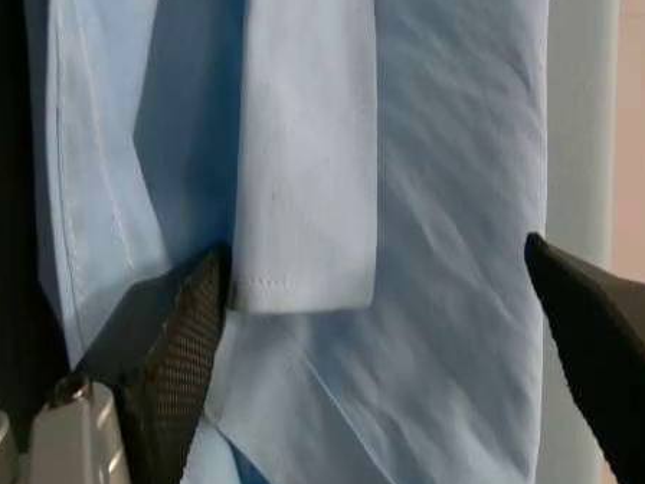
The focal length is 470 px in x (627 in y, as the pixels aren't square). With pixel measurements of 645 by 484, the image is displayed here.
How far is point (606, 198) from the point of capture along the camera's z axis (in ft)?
1.832

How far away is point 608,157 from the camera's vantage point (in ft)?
1.825

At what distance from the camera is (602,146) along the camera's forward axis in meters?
0.556

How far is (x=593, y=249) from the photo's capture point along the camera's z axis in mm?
546

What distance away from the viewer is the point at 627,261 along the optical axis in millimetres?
646

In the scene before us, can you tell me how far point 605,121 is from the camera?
1.829ft

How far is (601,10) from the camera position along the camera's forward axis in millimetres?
557

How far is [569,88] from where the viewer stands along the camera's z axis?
1.811ft
